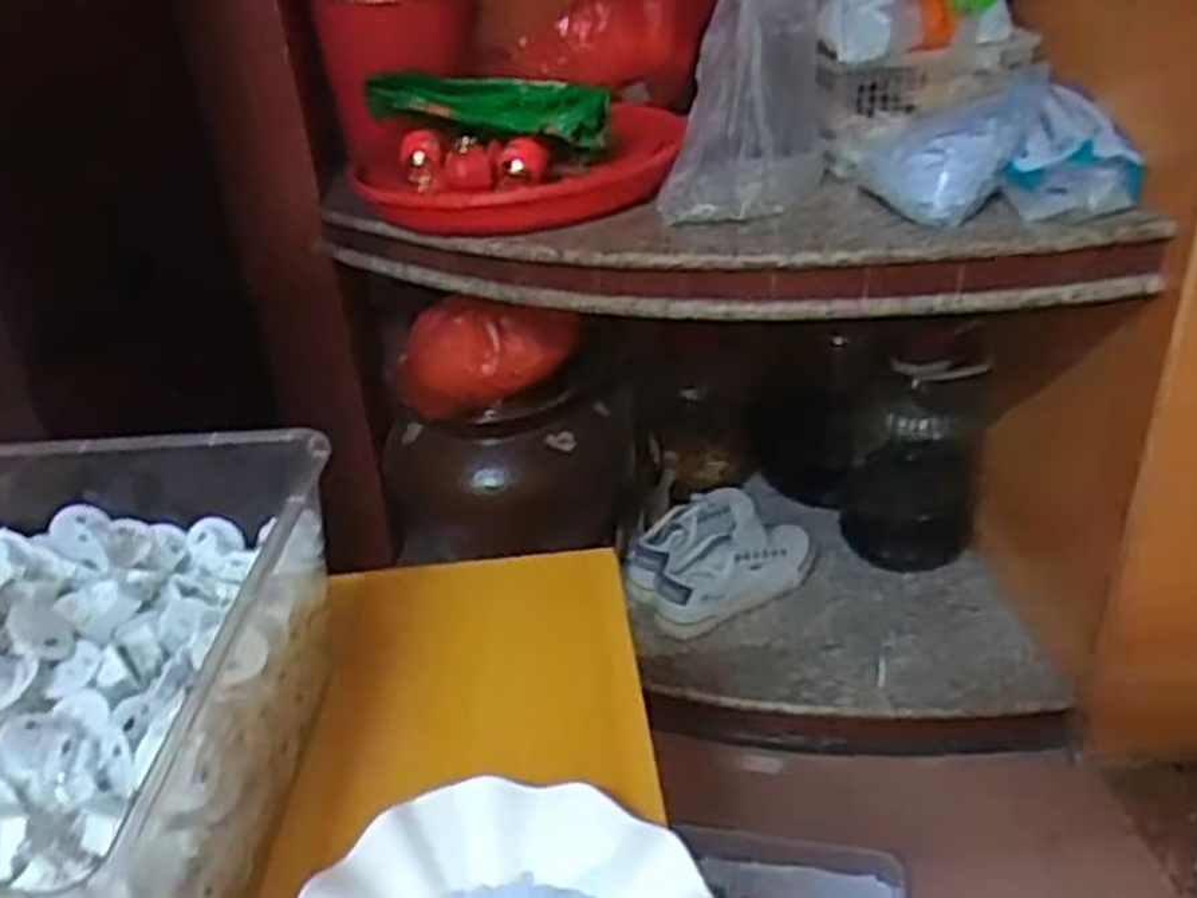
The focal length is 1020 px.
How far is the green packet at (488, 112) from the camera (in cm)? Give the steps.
Edges: (364, 86), (609, 124)
Actual span ≈ 26.8 cm
Span in the image = √((609 - 364)² + (124 - 86)²) = 248 px
Depth = focal length × actual span / span in the image = 1020 × 26.8 / 248 = 110.2 cm
